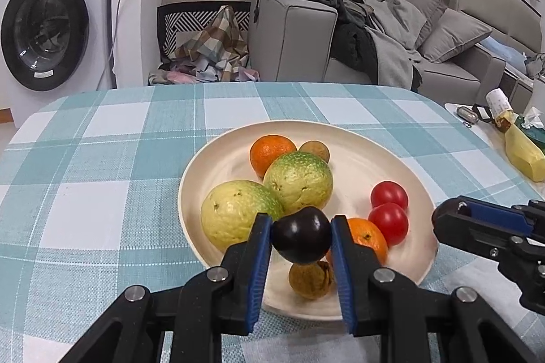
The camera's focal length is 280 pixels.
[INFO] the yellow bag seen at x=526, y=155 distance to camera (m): 0.47
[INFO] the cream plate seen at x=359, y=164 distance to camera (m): 0.27
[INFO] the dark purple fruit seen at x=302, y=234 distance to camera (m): 0.11
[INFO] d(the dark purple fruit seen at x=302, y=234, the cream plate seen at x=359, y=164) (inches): 7
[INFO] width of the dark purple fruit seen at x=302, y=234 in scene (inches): 1
